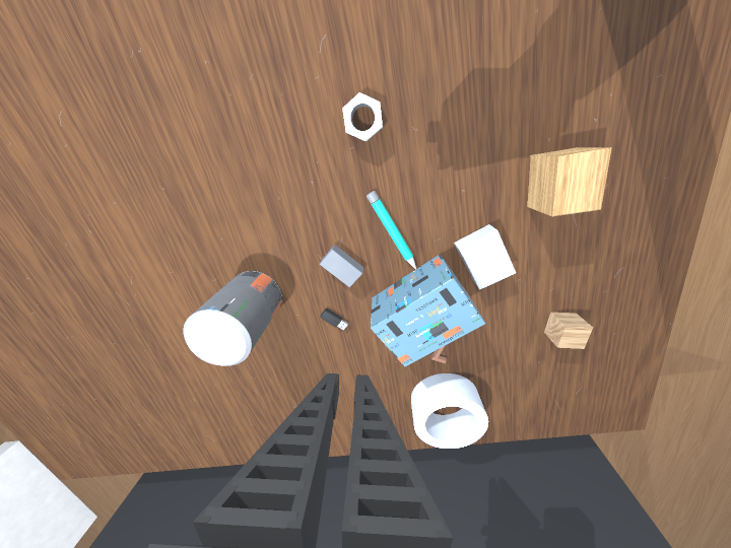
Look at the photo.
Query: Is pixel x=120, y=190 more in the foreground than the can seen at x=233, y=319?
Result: no
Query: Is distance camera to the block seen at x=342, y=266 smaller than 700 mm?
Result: yes
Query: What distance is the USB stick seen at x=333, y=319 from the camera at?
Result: Maybe 398 mm.
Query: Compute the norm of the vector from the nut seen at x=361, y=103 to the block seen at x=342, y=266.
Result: My estimate is 179 mm.
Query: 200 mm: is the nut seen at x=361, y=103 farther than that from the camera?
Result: yes
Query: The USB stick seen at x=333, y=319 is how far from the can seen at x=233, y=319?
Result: The distance is about 143 mm.
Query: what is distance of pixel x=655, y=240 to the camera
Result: Pixel x=655, y=240 sits about 340 mm away.
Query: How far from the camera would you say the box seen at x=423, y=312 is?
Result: About 311 mm from the camera.
